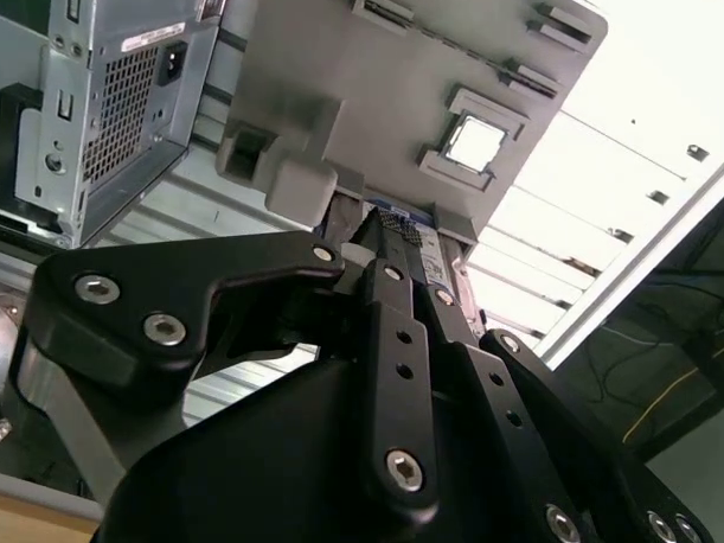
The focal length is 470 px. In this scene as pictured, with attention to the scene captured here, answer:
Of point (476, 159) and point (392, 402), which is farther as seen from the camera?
point (476, 159)

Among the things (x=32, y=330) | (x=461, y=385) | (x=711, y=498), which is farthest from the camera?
(x=711, y=498)

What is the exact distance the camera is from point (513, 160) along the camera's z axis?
0.353m

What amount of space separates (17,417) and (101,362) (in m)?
0.028

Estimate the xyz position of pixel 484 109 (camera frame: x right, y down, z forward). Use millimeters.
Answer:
(85, -113, 327)

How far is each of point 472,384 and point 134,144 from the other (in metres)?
0.274

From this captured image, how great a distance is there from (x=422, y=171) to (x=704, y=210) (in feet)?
0.767

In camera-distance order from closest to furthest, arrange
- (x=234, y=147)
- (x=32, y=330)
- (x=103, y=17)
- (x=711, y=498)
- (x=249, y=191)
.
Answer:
1. (x=32, y=330)
2. (x=103, y=17)
3. (x=234, y=147)
4. (x=249, y=191)
5. (x=711, y=498)

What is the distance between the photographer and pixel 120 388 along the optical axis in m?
0.067

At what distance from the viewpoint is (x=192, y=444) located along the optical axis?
6.1 centimetres

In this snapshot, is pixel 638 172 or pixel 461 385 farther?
pixel 638 172

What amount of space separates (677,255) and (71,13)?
1.470m

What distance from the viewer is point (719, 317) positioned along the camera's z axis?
4.588ft

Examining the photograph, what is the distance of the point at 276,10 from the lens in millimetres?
305

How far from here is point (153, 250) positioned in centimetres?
8.5

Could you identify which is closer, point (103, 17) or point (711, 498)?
point (103, 17)

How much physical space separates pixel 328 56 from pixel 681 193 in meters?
0.295

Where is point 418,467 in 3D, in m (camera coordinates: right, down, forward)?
(0.008, 0.027, 0.066)

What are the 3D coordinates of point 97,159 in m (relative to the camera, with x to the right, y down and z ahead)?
(-0.141, -0.060, 0.247)

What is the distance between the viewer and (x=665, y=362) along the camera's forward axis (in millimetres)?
1553

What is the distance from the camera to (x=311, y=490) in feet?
0.207

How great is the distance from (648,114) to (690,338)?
141.3 cm

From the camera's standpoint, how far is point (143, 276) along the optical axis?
0.078m
